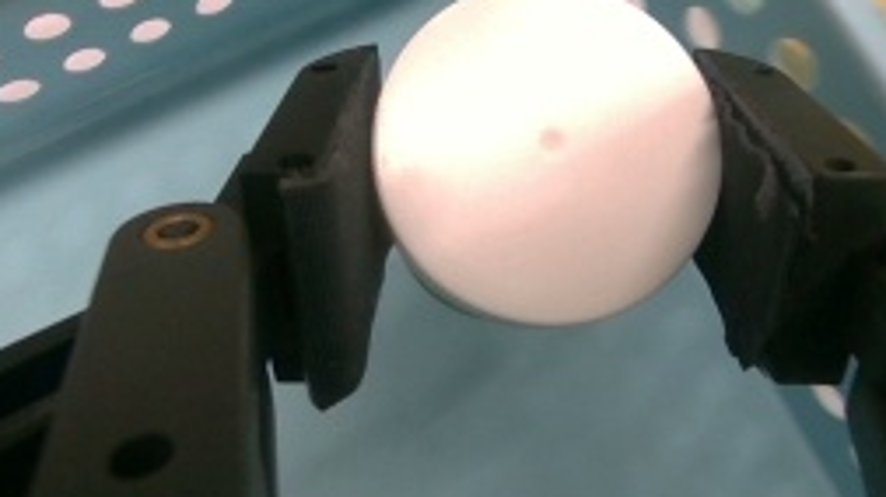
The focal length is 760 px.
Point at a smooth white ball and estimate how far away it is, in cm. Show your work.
Position in the image: (548, 141)
Edge pixels: (376, 152), (719, 152)
Size in the image = 719 - 376 = 343 px
Real size: about 3.6 cm
Depth = focal length * real size / size in the image = 760 * 3.6 / 343 = 8.0 cm
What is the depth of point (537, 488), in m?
0.166
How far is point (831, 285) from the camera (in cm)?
6.5
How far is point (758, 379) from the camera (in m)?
0.176
